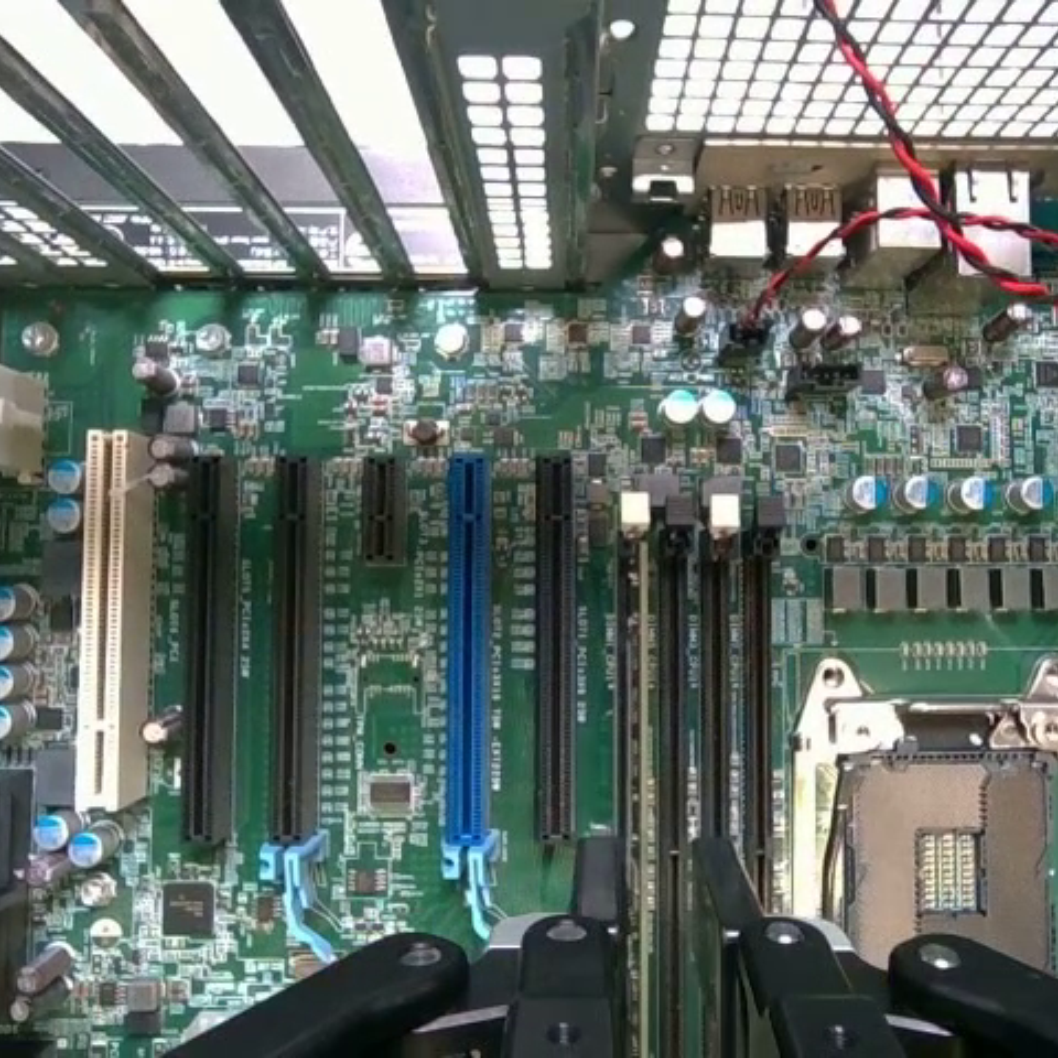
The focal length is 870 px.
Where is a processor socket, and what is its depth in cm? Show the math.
Position in the image: (948, 847)
Endpoints: (840, 861), (1048, 861)
Size in pixels = 1048 - 840 = 208 px
Actual size ≈ 5.1 cm
Distance = focal length × actual size / size in pixels = 870 × 5.1 / 208 = 21.3 cm
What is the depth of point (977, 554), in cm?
21.5
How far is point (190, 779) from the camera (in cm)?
20.1
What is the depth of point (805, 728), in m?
0.211
